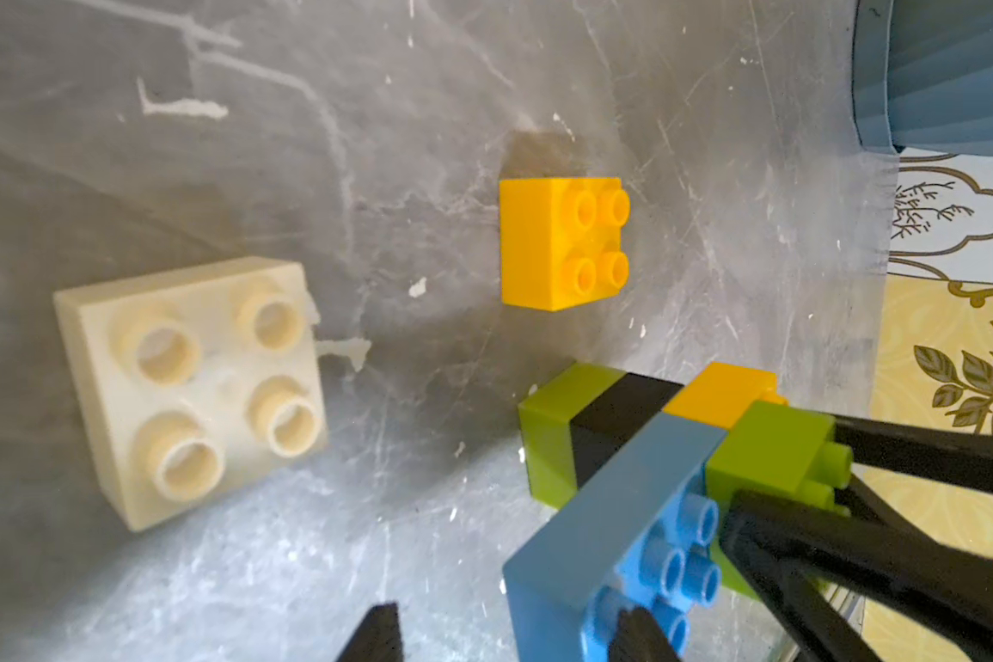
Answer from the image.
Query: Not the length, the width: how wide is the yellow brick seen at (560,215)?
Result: Side to side, the width of the yellow brick seen at (560,215) is about 1.3 inches.
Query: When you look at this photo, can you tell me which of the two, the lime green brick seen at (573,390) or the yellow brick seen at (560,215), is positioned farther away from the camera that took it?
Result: Comparing the lime green brick seen at (573,390) with the yellow brick seen at (560,215), the object at greater depth is the lime green brick.
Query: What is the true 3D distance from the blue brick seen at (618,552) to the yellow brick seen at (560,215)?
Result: The actual distance between the blue brick seen at (618,552) and the yellow brick seen at (560,215) is close to 2.9 inches.
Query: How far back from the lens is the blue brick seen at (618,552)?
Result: Along the camera's viewing axis, the blue brick seen at (618,552) is 4.6 inches out.
